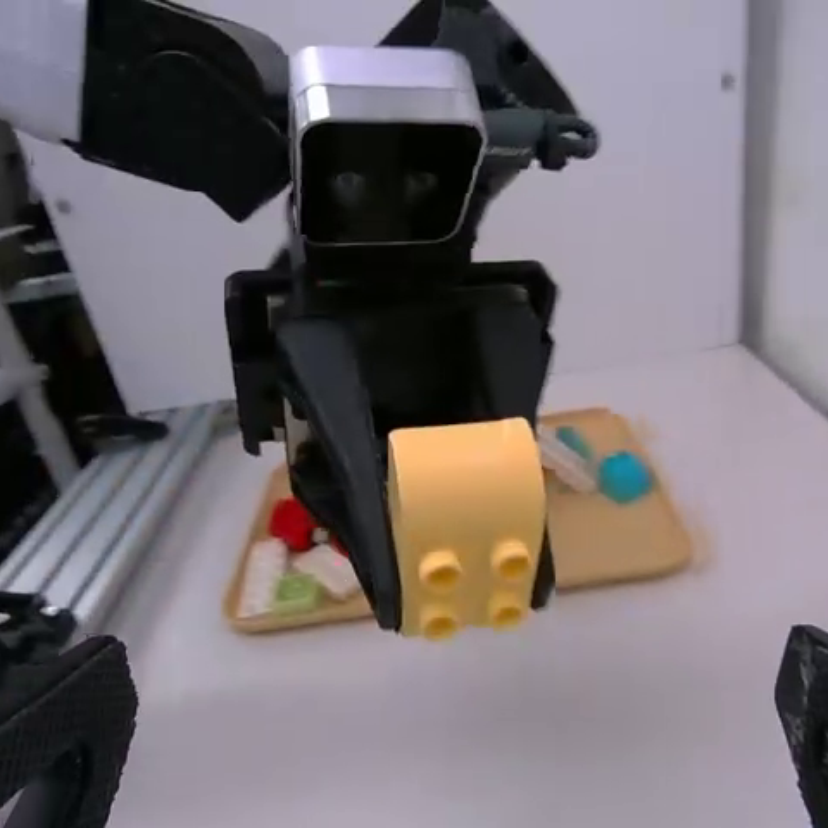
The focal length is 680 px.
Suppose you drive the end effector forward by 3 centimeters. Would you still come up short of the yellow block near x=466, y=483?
Yes
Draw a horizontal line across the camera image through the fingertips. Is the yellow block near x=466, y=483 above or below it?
Above
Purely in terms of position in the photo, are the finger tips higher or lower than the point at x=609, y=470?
Lower
